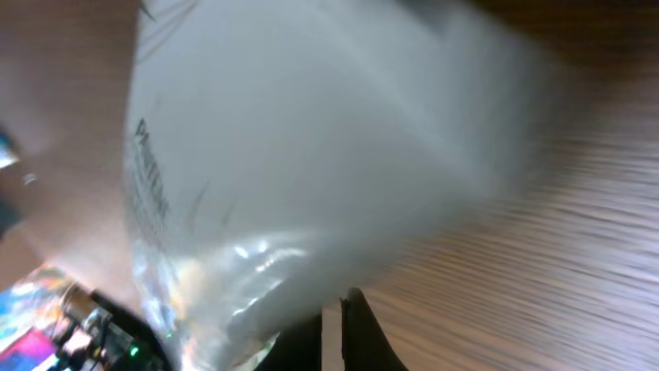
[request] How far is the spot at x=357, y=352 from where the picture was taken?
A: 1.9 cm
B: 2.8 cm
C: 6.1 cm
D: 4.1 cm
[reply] C
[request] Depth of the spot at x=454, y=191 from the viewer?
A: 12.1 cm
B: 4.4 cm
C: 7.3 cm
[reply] C
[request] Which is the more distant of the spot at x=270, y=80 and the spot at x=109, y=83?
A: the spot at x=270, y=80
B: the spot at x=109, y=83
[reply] B
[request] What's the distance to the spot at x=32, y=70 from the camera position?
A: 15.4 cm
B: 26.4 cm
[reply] A
